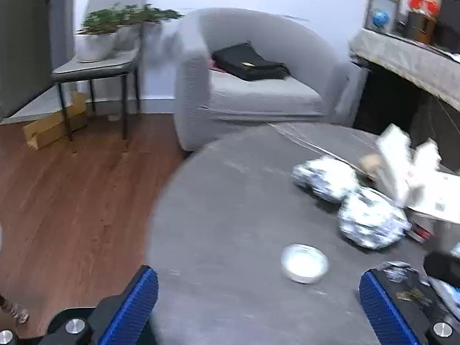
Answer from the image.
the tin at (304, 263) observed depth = 8.0 inches
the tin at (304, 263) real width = 1.5 inches
